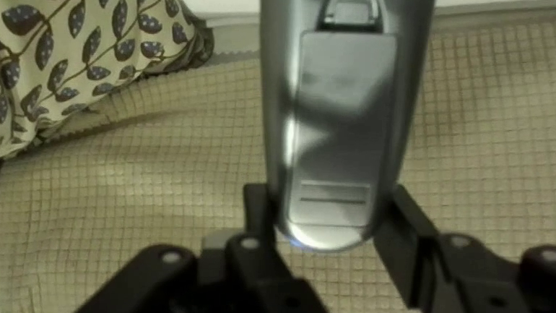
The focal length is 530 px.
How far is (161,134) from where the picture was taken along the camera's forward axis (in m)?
0.325

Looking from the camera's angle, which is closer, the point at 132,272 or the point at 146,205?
the point at 132,272

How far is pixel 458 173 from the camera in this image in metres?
0.291

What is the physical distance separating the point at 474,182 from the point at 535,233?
0.121 feet

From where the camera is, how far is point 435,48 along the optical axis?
31.4 centimetres

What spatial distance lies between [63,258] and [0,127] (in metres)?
0.097

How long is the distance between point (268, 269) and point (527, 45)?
9.80 inches

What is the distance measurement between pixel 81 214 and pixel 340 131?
0.755 ft

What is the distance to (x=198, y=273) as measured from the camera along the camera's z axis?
0.120 meters

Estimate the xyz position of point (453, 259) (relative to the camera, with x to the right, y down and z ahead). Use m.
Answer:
(0.038, 0.023, 0.122)

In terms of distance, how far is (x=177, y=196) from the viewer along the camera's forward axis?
12.18 inches

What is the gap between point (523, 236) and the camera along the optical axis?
27.5cm

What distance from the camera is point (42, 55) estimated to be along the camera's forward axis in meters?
0.245

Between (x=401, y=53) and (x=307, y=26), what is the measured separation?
2.3 centimetres

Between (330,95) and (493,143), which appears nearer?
(330,95)

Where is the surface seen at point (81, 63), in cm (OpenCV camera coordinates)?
(-10.2, -4.9, 26.8)

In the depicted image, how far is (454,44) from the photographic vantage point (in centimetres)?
31.2

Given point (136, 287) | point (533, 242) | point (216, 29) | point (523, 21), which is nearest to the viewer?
point (136, 287)

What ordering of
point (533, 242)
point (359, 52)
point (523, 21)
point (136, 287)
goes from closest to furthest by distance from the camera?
point (136, 287) < point (359, 52) < point (533, 242) < point (523, 21)

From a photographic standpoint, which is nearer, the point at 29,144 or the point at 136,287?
the point at 136,287

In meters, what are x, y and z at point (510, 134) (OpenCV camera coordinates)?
(0.120, -0.012, 0.292)

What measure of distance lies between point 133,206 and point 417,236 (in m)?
0.218

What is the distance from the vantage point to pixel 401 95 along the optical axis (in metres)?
0.135
